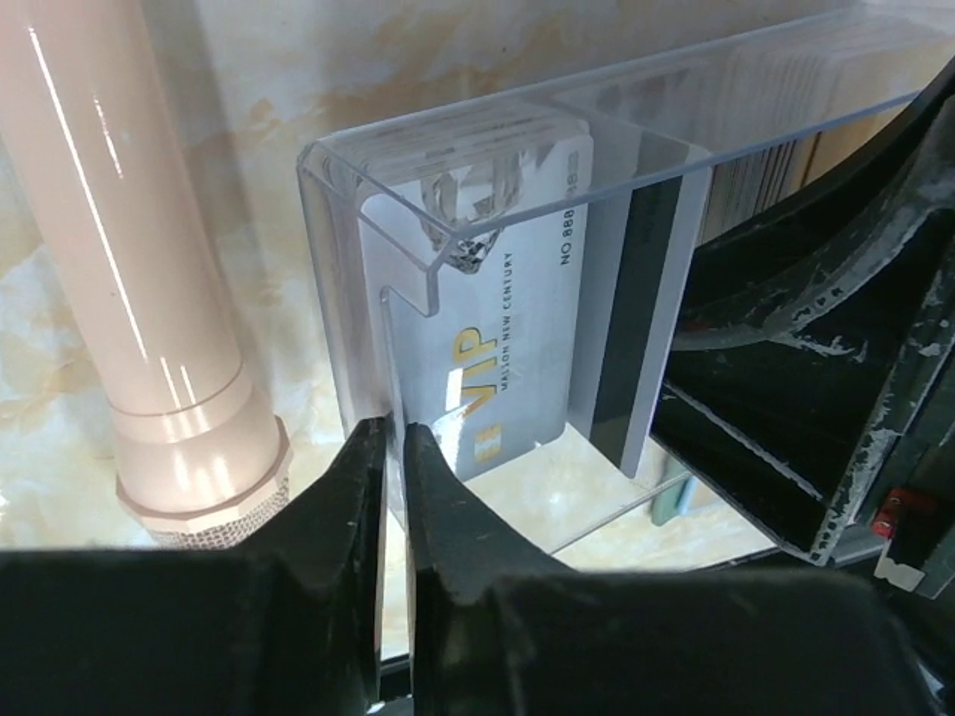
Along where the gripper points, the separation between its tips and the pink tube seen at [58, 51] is 3.9 centimetres.
